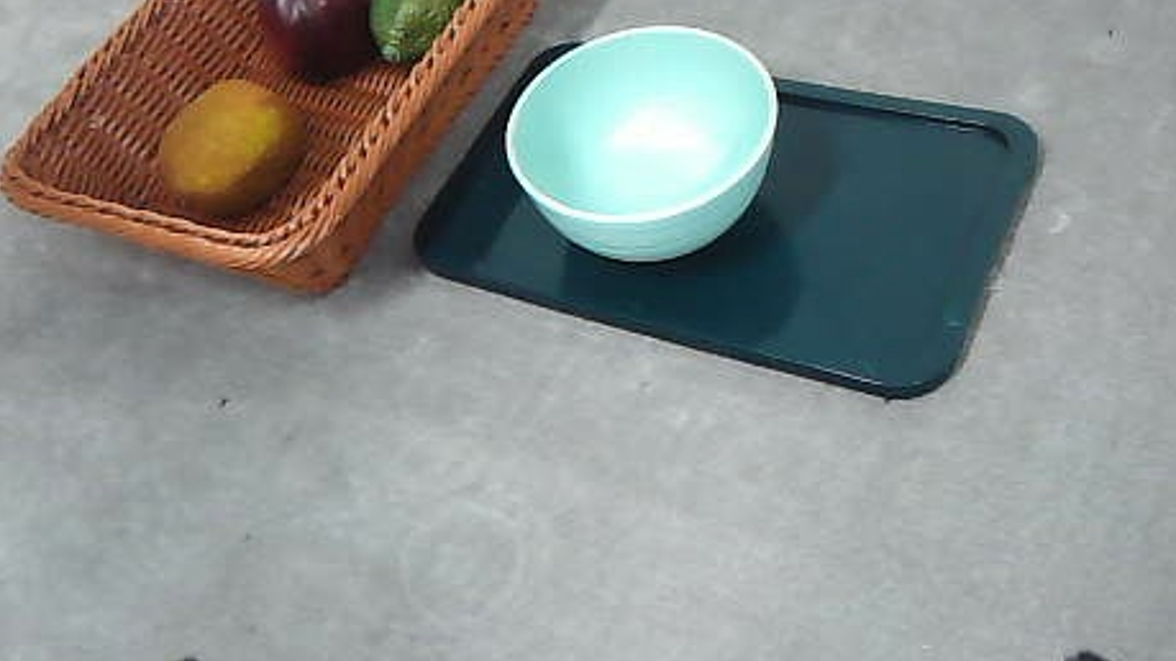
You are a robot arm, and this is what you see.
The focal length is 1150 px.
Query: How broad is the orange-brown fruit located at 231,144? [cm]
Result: 6.9 centimetres
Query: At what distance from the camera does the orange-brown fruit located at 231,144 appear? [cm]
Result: It's 54.7 centimetres away.
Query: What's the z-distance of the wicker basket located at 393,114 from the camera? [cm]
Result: About 53.9 centimetres from the camera.
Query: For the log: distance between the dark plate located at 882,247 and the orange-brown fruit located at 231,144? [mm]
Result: It's about 307 millimetres.
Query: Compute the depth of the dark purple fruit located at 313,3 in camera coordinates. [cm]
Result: 59.4 centimetres from the camera.
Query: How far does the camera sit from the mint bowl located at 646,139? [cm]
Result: 54.9 centimetres from the camera.
